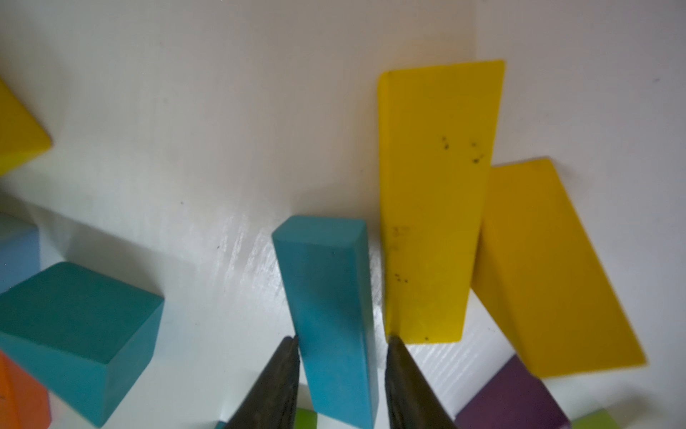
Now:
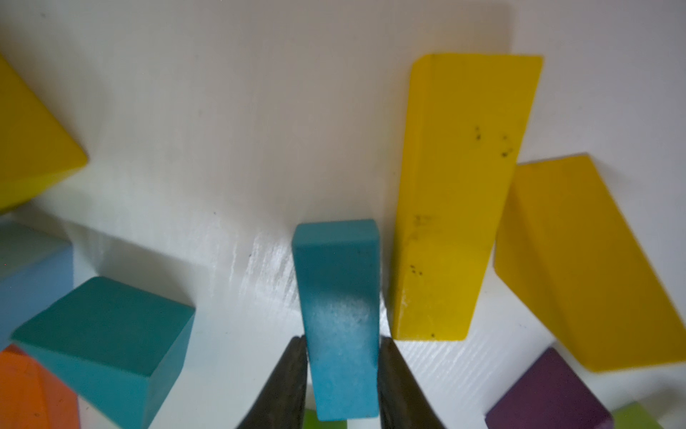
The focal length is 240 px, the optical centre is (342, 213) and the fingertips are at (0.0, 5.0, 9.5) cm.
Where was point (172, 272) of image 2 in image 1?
[140, 261]
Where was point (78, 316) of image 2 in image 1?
[38, 300]
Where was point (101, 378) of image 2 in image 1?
[57, 363]
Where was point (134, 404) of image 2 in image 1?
[92, 391]
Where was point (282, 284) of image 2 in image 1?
[251, 277]
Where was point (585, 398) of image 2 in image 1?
[546, 404]
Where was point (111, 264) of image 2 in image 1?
[77, 249]
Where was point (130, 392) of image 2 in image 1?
[87, 379]
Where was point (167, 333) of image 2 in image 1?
[131, 321]
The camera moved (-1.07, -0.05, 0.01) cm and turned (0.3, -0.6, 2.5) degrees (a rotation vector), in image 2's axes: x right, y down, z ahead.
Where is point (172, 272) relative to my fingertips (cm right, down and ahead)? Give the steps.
In image 1: (140, 261)
Lens distortion: small
With the camera's turn undone = (140, 261) rotated by (-0.3, 0.6, -2.5) degrees = (146, 271)
Disparity in x = 146 - 172 = -26 px
Pixels from centre = 146 - 342 = -196 px
Depth = (focal length * move right - pixels from centre * move ahead) / disparity = (240 * (-1.07) - (-196) * 0.01) / (-26) = (-256.8 - (-1.96)) / (-26) = -254.84 / (-26) = 9.8 cm
Right of the camera = (x - centre x) * depth / focal length = (172 - 342) * 9.8 / 240 = -6.9 cm
Down from the camera = (y - centre y) * depth / focal length = (272 - 213) * 9.8 / 240 = 2.4 cm
Offset = (right, down, depth) - fingertips = (-6.9, 2.4, 9.8) - (0.0, 5.0, 9.5) = (-6.9, -2.6, 0.3) cm
Would closing now pinch that exact spot? no
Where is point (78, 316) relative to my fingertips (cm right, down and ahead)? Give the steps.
In image 1: (38, 300)
Lens distortion: small
With the camera's turn undone = (38, 300) rotated by (-0.3, 0.6, -2.5) degrees = (48, 313)
Disparity in x = 48 - 78 = -30 px
Pixels from centre = 48 - 342 = -294 px
Depth = (focal length * move right - pixels from centre * move ahead) / disparity = (240 * (-1.07) - (-294) * 0.01) / (-30) = (-256.8 - (-2.94)) / (-30) = -253.86 / (-30) = 8.5 cm
Right of the camera: about -9.4 cm
Down from the camera: about 3.4 cm
Offset = (right, down, depth) - fingertips = (-9.4, 3.4, 8.5) - (0.0, 5.0, 9.5) = (-9.4, -1.6, -1.0) cm
Would closing now pinch that exact spot? no
